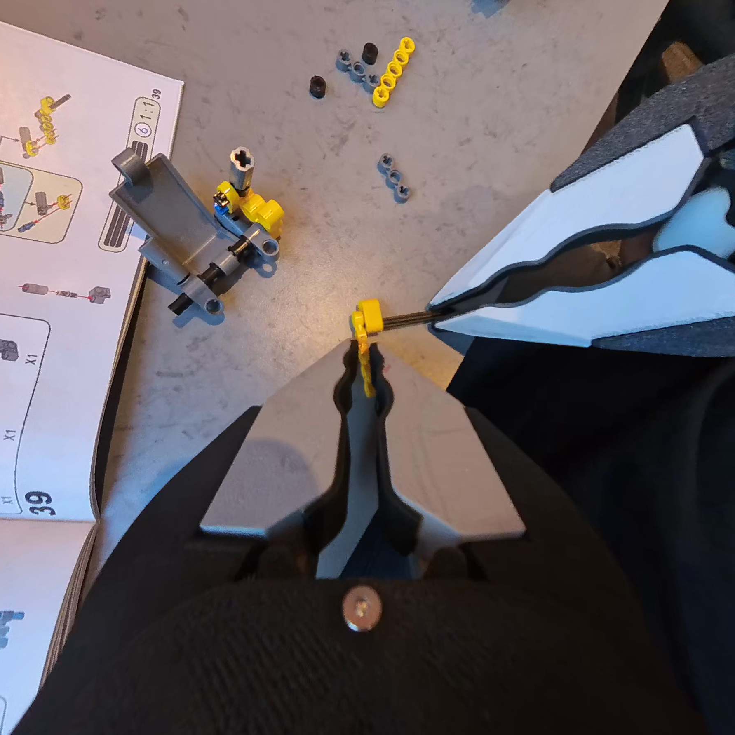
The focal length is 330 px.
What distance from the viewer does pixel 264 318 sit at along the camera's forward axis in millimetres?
146

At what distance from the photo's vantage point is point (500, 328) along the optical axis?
0.144 meters

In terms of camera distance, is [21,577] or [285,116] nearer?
[21,577]

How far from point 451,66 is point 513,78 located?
0.126ft

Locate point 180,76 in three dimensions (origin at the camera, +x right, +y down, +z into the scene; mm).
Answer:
(-80, -124, 146)

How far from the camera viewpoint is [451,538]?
0.063m

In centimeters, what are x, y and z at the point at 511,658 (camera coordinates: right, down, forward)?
(1.9, 4.0, 4.4)

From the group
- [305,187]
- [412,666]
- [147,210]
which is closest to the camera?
[412,666]

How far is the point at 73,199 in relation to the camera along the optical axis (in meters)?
0.129

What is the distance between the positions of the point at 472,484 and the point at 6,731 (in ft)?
0.537

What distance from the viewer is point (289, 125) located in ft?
0.515

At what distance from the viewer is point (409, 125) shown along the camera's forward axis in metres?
0.173

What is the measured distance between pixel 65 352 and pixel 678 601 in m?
0.248

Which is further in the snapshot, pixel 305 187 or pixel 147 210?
pixel 305 187

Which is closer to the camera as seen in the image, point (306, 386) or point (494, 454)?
point (494, 454)

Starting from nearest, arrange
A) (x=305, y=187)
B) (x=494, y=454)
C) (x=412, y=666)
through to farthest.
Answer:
(x=412, y=666)
(x=494, y=454)
(x=305, y=187)

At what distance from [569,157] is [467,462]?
0.687 ft

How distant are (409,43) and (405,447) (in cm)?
20.4

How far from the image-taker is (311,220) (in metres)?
0.156

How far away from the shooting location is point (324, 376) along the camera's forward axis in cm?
10.8

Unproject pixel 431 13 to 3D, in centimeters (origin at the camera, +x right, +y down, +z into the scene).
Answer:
(3.4, -18.6, 18.1)

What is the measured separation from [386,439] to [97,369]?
107 millimetres

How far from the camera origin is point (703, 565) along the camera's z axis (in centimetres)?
12.8
